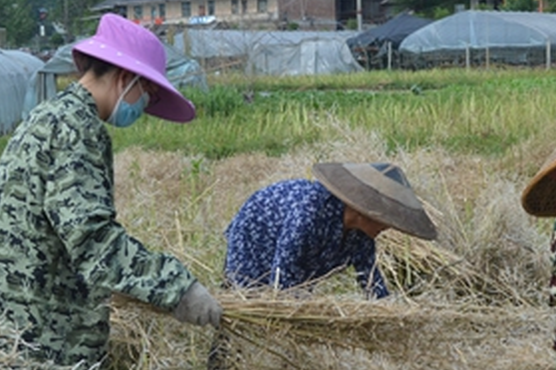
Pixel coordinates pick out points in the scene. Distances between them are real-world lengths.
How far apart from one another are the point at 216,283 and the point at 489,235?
4.19 feet

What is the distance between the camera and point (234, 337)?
2962 mm

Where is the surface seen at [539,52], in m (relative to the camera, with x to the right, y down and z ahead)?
(6.88, -3.50, 30.17)

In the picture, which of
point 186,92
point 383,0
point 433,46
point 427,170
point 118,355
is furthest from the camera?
point 383,0

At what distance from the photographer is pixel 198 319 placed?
267cm

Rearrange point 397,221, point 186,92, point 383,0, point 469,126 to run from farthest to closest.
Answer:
point 383,0
point 186,92
point 469,126
point 397,221

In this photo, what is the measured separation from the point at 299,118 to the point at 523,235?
6650 millimetres

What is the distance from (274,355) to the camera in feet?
9.89

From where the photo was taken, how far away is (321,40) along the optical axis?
3304 cm

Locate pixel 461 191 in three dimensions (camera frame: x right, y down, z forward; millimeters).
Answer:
(987, 37, 6179)

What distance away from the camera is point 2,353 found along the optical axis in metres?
2.46

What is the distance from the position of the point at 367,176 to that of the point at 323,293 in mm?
525

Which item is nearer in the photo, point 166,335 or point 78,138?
point 78,138

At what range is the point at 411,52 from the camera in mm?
32319

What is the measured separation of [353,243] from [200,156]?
223 inches

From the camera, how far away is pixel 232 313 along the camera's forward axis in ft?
9.30

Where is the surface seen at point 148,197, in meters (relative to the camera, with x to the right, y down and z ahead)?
(-0.67, 0.07, 6.09)

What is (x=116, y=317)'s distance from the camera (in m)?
3.93

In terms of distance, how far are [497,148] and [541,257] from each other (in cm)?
398

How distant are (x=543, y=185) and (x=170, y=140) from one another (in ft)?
27.0

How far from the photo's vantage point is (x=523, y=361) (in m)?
3.11

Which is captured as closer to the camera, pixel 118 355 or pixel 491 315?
pixel 491 315

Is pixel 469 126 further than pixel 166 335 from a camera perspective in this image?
Yes
